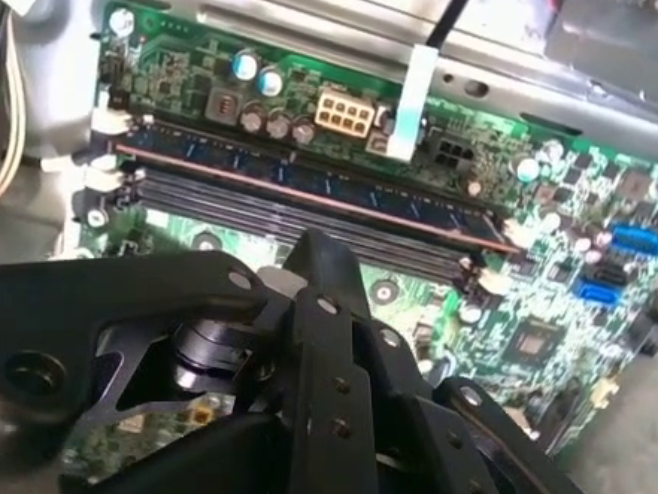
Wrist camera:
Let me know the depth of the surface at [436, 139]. Around 21.5 centimeters.
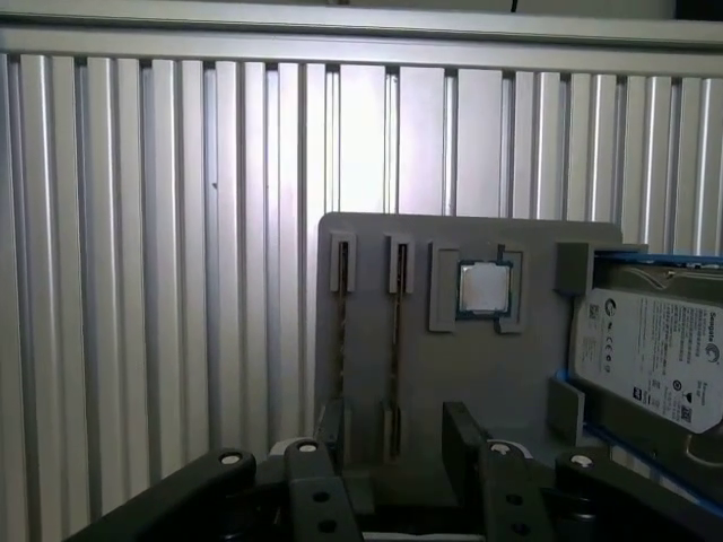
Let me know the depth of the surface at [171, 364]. Around 29.7 centimeters.
